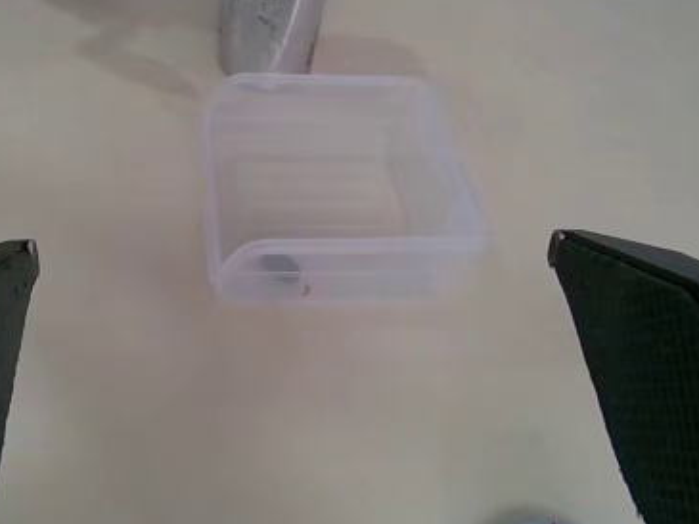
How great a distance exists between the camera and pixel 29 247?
0.325ft

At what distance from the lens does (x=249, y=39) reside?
1.252ft

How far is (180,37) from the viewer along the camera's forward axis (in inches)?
16.56

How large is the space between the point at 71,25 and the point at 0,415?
37.6cm

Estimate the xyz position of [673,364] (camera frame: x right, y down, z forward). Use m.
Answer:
(0.032, 0.010, 0.082)

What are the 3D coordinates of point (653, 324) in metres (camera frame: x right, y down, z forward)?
(0.032, 0.006, 0.085)

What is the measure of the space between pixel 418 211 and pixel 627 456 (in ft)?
0.94

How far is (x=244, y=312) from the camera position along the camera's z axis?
31.3cm

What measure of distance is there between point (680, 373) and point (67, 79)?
36.8 centimetres

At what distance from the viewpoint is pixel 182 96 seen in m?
0.39

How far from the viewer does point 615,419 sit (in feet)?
0.31

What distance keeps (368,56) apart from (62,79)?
0.18m

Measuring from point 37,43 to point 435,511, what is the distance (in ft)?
1.03

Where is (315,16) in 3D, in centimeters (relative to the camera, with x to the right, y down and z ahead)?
(-1.7, -12.5, 37.7)

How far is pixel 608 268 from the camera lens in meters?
0.09

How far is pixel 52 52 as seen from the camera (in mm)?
392

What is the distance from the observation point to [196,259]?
0.33 meters
